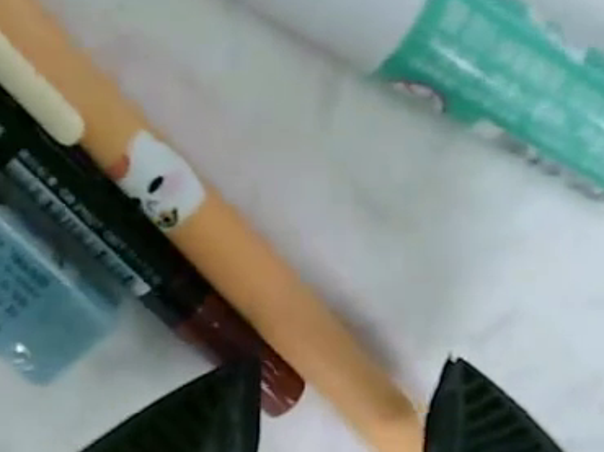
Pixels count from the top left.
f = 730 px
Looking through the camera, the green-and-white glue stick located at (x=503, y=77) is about 110 millimetres away.
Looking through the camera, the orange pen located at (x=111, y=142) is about 110 millimetres away.
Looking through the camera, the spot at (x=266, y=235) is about 126 millimetres away.
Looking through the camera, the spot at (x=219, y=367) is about 126 millimetres away.
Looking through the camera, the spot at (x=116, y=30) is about 115 millimetres away.
